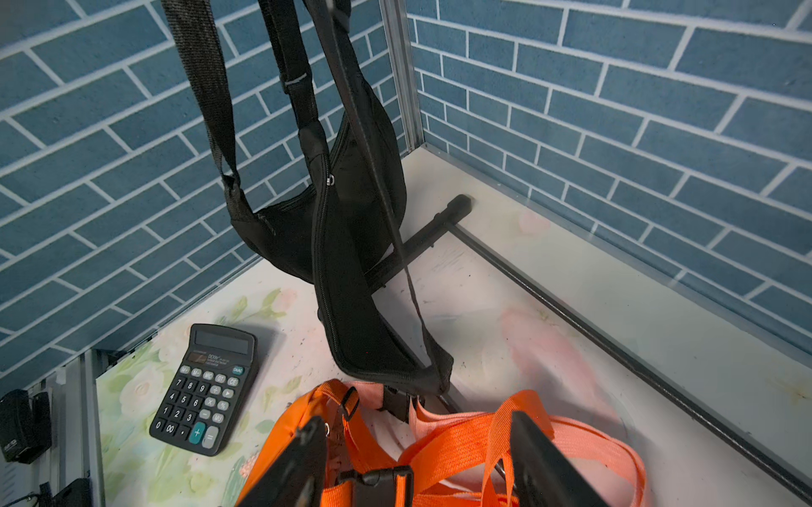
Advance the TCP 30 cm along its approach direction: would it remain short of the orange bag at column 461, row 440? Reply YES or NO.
NO.
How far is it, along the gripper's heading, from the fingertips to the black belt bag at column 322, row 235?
About 20.1 cm.
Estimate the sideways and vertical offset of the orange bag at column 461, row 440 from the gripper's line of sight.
Right 5.0 cm; down 19.4 cm.
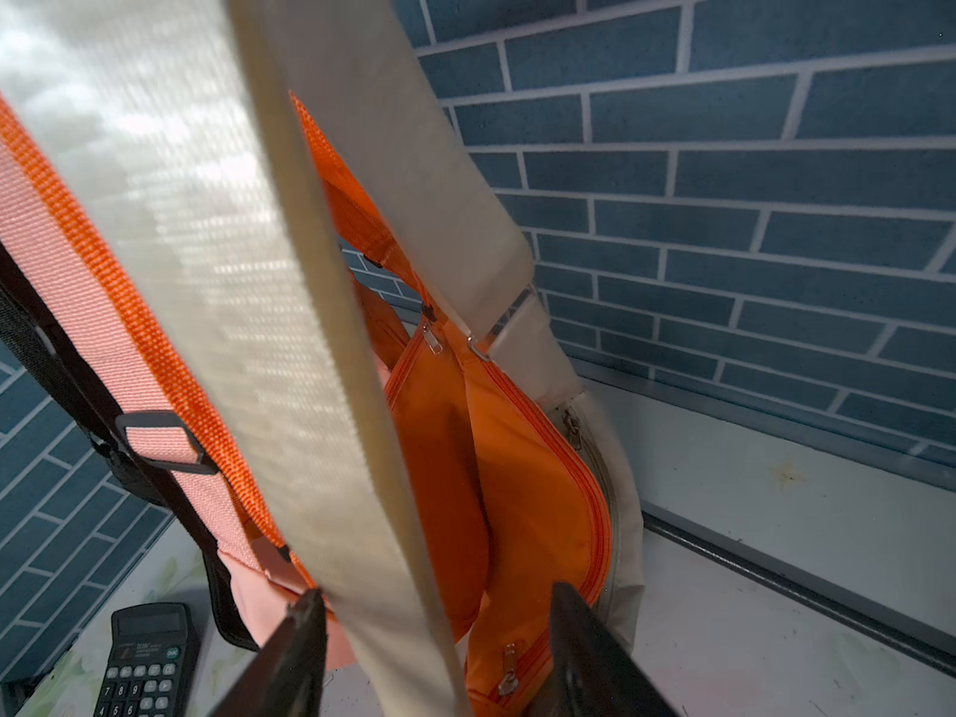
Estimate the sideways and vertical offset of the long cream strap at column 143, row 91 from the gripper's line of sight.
Left 3.5 cm; up 9.5 cm.
